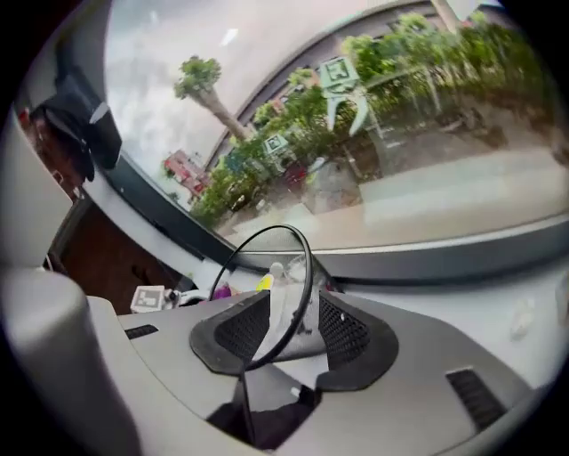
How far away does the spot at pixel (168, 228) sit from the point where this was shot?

543 millimetres

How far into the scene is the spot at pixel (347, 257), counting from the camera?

335 millimetres

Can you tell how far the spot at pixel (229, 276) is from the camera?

763 millimetres

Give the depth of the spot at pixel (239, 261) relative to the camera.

717 millimetres

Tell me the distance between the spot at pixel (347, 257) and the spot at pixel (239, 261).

585 millimetres

